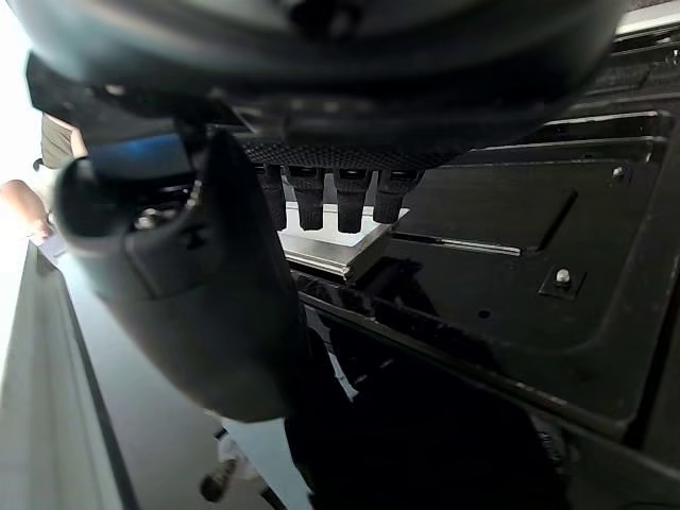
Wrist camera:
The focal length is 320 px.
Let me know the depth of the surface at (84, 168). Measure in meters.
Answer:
From where the picture was taken, the surface at (84, 168) is about 0.046 m away.
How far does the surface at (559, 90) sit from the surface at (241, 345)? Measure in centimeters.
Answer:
The direct distance between the surface at (241, 345) and the surface at (559, 90) works out to 6.7 cm.
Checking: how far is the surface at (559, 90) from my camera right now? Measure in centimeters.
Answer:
The range from the camera to the surface at (559, 90) is 4.3 cm.
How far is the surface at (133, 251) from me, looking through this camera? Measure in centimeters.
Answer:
The range from the camera to the surface at (133, 251) is 5.1 cm.
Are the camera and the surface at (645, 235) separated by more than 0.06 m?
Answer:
Yes.
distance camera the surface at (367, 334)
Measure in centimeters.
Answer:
From where the picture was taken, the surface at (367, 334) is about 10.5 cm away.
